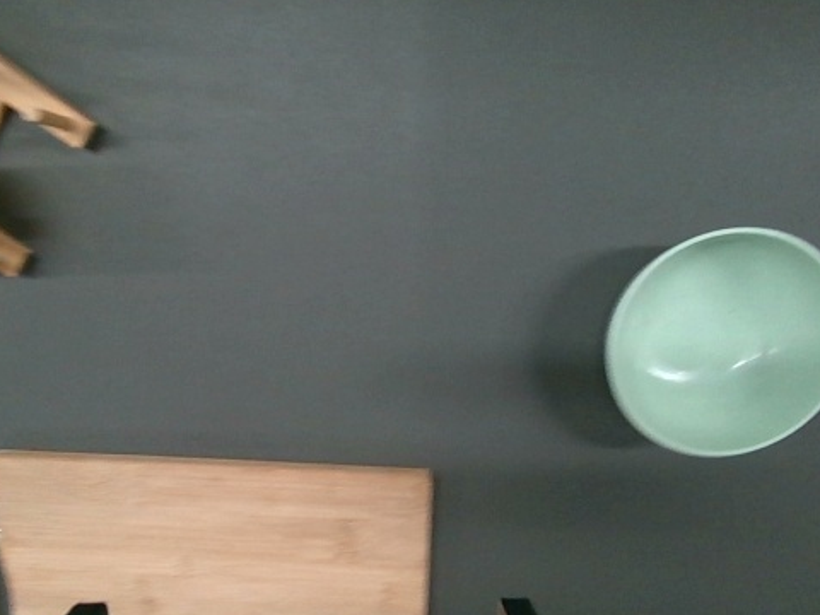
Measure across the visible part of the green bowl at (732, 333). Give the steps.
Real size: about 13.2 cm
Opposite edges: (695, 237), (765, 445)
Size in the image = sqrt((765 - 695)^2 + (445 - 237)^2) = 219 px
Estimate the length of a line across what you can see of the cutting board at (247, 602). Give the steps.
Real size: about 32.8 cm
Opposite edges: (8, 592), (426, 611)
Size in the image = sqrt((426 - 8)^2 + (611 - 592)^2) = 418 px
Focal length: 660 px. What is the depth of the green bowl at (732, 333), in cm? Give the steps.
Depth = focal length * real size / size in the image = 660 * 13.2 / 219 = 39.8 cm
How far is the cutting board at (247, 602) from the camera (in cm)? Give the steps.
Depth = focal length * real size / size in the image = 660 * 32.8 / 418 = 51.8 cm
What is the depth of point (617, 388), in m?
0.397
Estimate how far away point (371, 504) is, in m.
0.470
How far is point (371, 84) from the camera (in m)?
0.411
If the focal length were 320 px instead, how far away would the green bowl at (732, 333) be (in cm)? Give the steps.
Depth = focal length * real size / size in the image = 320 * 13.2 / 219 = 19.3 cm
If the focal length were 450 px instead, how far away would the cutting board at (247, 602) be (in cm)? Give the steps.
Depth = focal length * real size / size in the image = 450 * 32.8 / 418 = 35.3 cm
